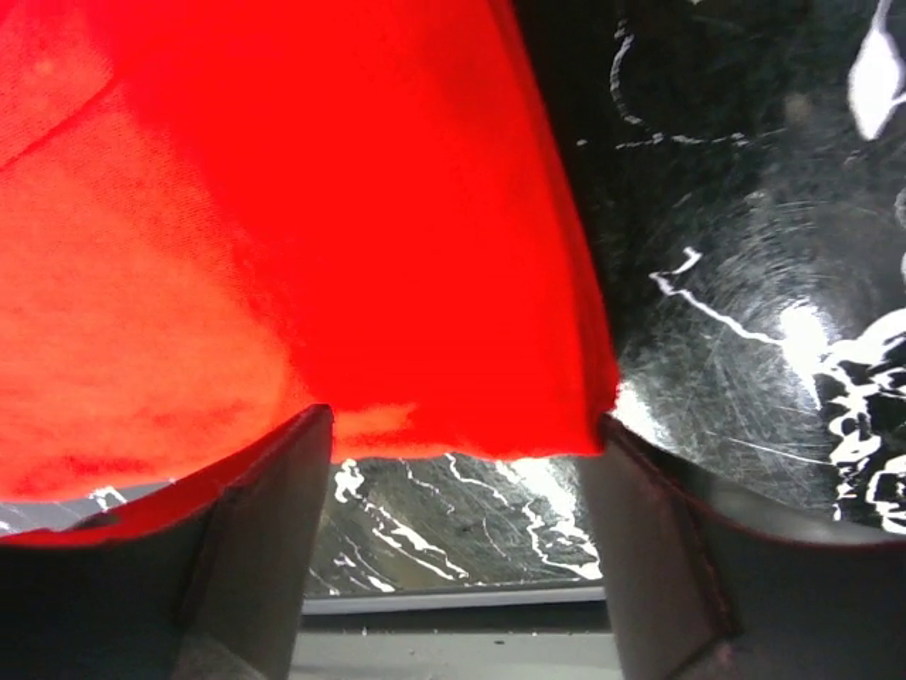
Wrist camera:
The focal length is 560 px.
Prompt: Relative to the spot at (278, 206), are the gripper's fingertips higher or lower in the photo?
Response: lower

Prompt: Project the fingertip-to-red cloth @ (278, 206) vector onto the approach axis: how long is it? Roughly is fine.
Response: 22 millimetres

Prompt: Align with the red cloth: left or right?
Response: left

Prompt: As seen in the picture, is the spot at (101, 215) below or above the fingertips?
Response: above

